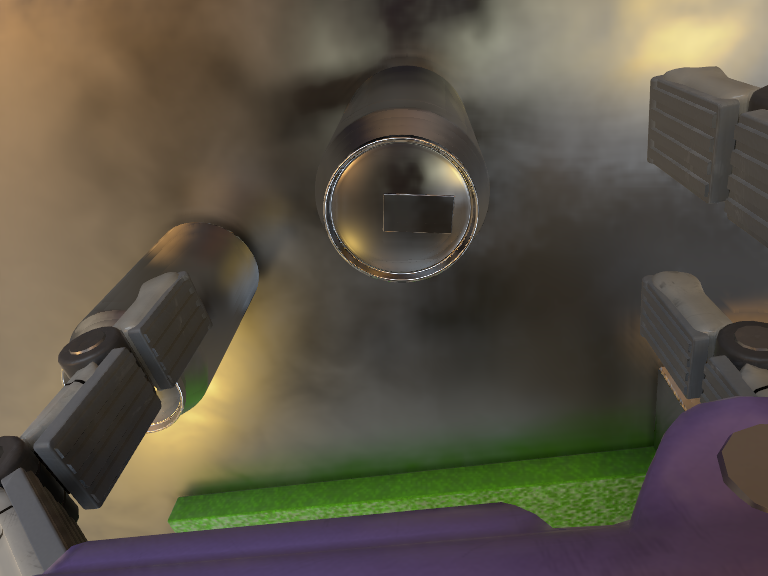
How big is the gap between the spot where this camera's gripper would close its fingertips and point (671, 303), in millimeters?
70

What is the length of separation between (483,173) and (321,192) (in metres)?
0.06

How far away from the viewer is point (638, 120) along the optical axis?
26.8 centimetres

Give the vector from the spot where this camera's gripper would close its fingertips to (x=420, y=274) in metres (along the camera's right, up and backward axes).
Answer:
(0.007, -0.003, -0.040)

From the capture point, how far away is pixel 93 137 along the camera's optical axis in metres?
0.29

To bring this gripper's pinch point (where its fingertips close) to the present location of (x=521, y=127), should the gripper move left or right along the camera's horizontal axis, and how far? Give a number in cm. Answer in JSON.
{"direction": "right", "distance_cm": 6.7}

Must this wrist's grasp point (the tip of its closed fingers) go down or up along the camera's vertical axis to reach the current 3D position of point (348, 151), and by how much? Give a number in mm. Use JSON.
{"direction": "up", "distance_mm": 37}

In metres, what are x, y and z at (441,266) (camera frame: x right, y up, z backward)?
(0.021, 0.008, -0.184)

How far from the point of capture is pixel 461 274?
12.66 inches

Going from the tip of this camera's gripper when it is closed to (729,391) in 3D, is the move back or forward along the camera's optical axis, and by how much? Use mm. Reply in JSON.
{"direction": "back", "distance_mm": 40}

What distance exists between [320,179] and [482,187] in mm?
56

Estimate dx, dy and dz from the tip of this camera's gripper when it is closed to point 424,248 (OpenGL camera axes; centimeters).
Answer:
(0.8, 0.7, -3.6)

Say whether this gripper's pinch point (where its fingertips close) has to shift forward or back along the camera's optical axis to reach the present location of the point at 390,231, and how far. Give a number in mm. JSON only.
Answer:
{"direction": "forward", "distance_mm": 32}

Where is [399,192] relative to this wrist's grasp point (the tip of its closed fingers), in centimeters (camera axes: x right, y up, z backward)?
(-0.1, 2.5, -2.5)

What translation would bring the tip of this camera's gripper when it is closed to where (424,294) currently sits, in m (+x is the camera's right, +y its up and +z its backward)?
(0.020, -0.012, -0.184)

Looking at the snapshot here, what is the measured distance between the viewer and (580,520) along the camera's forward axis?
1.327 ft

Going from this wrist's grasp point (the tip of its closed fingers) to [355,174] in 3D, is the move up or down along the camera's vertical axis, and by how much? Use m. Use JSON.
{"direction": "up", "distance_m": 0.030}

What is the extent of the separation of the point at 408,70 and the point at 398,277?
0.11 metres

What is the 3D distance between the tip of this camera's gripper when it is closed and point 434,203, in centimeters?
3.5

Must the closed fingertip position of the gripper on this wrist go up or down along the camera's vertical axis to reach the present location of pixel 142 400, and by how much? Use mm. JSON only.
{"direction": "down", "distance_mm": 35}
